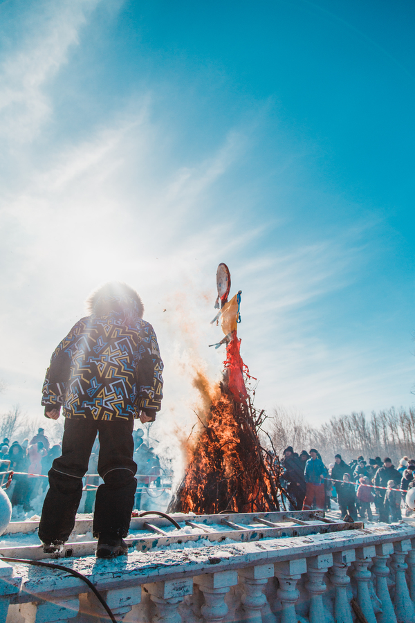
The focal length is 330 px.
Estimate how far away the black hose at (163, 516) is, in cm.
295.1
